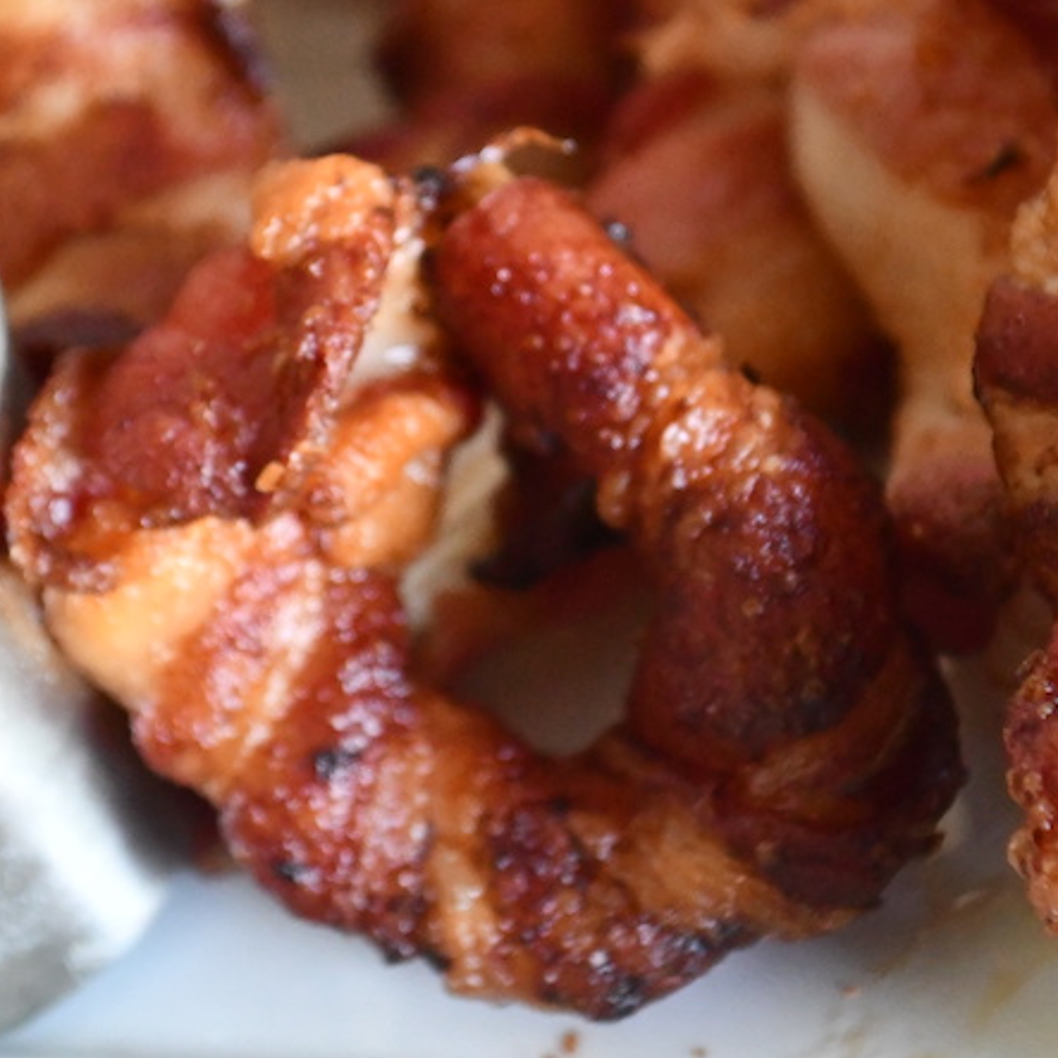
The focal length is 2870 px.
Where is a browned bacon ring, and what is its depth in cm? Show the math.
Pixel: (340, 497)
Opposite edges: (68, 357), (882, 880)
Apparent span = √((882 - 68)² + (880 - 357)²) = 968 px
Real span ≈ 7.4 cm
Depth = focal length · real span / apparent span = 2870 · 7.4 / 968 = 21.9 cm
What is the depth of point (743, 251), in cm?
24.7
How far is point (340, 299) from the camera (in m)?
0.218
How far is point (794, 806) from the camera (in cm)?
21.5
